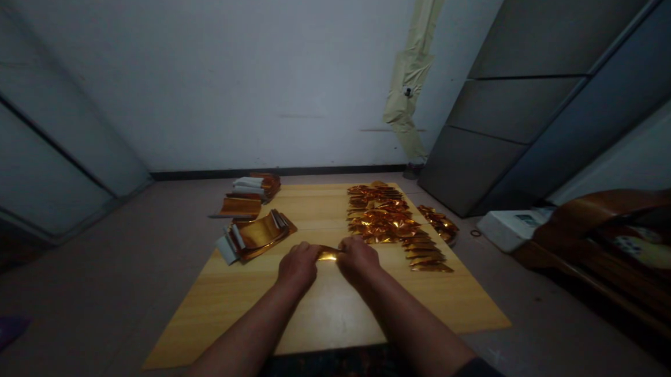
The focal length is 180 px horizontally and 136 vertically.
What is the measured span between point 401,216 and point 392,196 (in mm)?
141

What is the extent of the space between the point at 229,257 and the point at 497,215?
4.609ft

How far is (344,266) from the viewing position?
1.286ft

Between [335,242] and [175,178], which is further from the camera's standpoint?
[175,178]

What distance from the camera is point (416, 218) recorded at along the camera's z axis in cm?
58.1

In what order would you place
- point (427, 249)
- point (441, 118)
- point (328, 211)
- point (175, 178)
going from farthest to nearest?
point (175, 178)
point (441, 118)
point (328, 211)
point (427, 249)

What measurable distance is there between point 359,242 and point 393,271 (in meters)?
0.118

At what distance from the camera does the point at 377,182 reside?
76.3 cm

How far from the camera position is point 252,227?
0.523 meters

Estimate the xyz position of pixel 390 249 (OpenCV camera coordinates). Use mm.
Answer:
(140, 206, 472)

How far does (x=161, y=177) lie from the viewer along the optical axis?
1.817 meters

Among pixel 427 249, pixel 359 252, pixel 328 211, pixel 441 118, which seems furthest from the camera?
pixel 441 118

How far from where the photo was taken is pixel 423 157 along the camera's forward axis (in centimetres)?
195.8

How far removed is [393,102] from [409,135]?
1.668 ft

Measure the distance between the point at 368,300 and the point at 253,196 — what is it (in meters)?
0.502

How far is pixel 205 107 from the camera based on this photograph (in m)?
1.376

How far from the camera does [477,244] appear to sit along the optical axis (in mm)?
1151

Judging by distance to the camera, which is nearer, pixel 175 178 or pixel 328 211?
pixel 328 211

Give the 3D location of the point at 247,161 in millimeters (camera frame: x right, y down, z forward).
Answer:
(-823, -343, 1707)

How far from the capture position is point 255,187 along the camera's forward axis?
0.595m

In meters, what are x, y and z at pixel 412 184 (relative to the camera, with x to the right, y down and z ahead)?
(0.738, -0.055, 1.737)

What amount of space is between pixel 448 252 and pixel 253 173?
27.91 inches

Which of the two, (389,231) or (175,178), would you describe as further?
(175,178)
